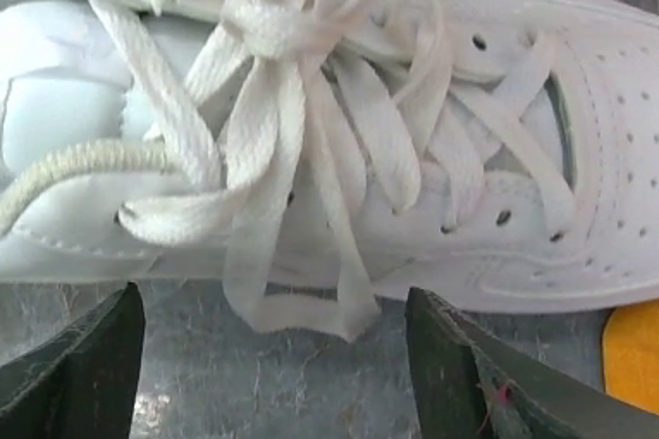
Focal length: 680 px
Sweeping the gripper from the image's right edge toward its left edge, which object does it meet first, the knot at <276, 31> or the shoe at <176, 98>?
[A] the shoe
[B] the knot
Answer: [B]
To set a cup down as far from the shoe at <176, 98> as possible, which side of the image should it go on, right or left?
[A] left
[B] right
Answer: [B]
